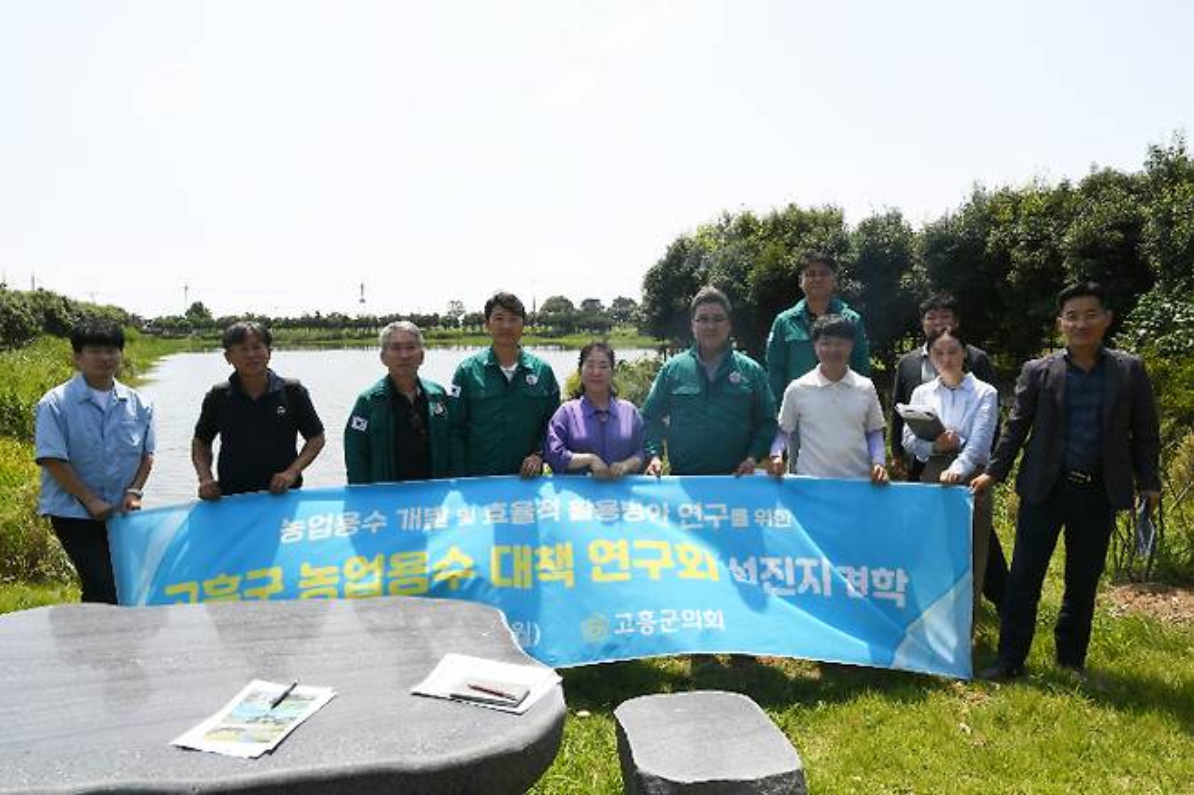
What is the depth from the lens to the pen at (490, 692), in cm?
269.7
